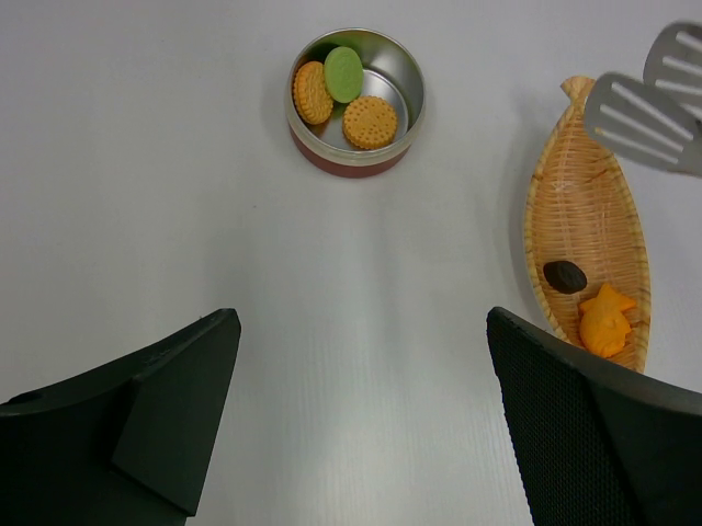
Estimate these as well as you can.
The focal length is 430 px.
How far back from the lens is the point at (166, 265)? 35.2 centimetres
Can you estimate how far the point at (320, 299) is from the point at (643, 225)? 31.0 centimetres
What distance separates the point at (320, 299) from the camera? 35.9 centimetres
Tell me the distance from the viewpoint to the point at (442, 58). 41.2 centimetres
